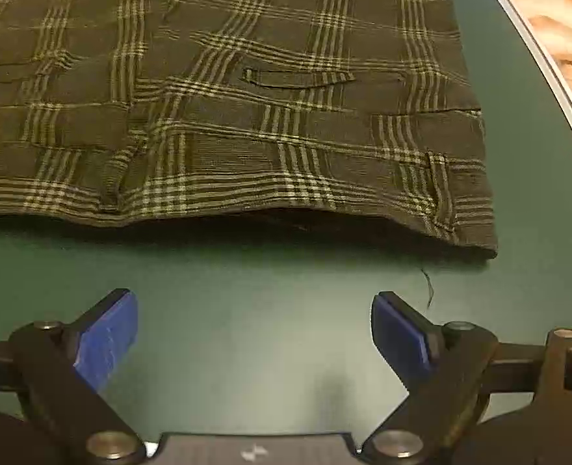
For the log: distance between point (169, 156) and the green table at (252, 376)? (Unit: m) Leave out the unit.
0.102
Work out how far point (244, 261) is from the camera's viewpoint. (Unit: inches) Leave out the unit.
8.5
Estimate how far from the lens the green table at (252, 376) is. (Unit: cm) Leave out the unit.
19.0
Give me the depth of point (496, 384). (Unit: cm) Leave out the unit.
8.8
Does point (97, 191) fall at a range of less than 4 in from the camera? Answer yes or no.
no
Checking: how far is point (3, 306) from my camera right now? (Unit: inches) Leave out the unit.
7.6
